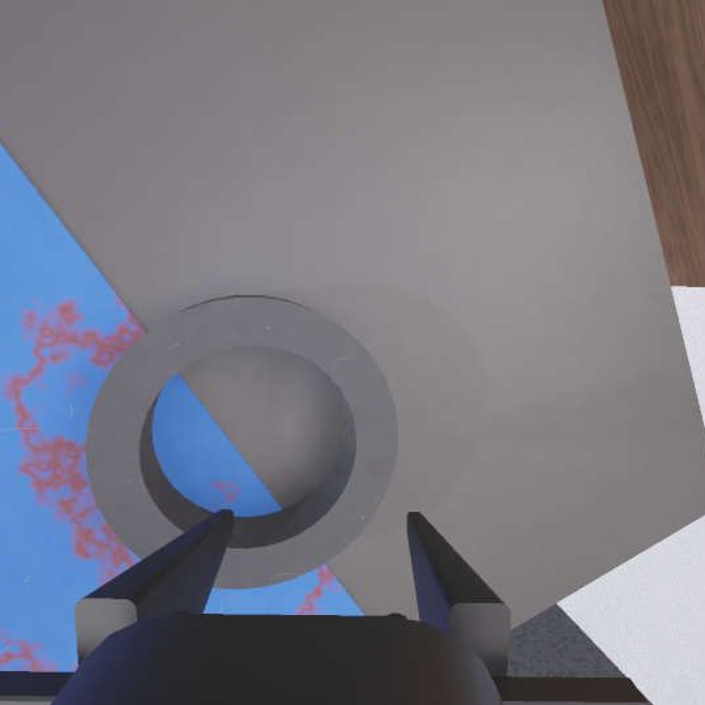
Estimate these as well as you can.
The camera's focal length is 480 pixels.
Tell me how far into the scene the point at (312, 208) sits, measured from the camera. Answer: 0.186 m
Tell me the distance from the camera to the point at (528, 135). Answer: 0.201 m
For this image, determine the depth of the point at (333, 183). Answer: 0.186 m
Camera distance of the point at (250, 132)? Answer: 0.177 m
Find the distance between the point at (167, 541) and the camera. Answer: 0.169 m
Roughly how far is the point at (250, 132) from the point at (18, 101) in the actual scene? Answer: 0.075 m
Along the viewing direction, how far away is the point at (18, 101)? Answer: 0.160 m
